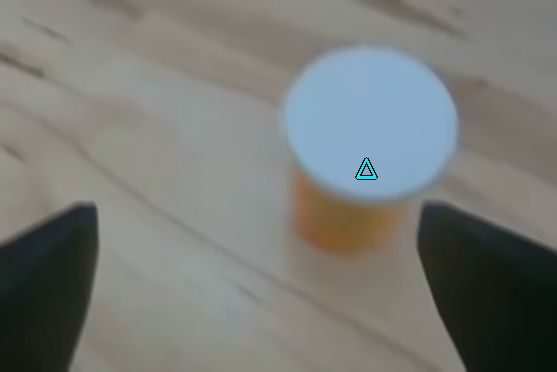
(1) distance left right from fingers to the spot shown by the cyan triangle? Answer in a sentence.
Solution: To line the gripper up with the spot shown by the cyan triangle, it needs to move 30 millimeters to the right.
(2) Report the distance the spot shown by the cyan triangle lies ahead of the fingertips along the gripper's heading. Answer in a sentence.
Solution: Only counting the approach direction, the spot shown by the cyan triangle is forward of the fingertip plane by 31 millimeters.
